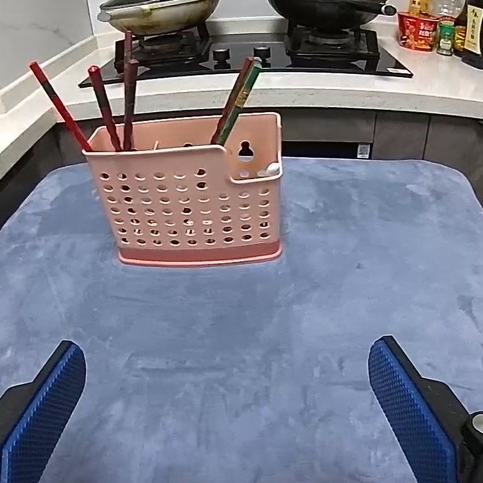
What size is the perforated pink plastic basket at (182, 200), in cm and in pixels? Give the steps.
Actual size ≈ 18.0 cm
Edges: (99, 198), (279, 186)
Size in pixels = √((279 - 99)² + (198 - 186)²) = 180 px
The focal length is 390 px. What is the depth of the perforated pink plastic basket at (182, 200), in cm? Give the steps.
Distance = focal length × actual size / size in pixels = 390 × 18.0 / 180 = 39.0 cm
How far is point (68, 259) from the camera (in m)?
0.450
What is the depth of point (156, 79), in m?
0.785
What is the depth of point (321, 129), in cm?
74.3
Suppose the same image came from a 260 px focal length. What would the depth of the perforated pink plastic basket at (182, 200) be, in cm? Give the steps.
Distance = focal length × actual size / size in pixels = 260 × 18.0 / 180 = 26.0 cm
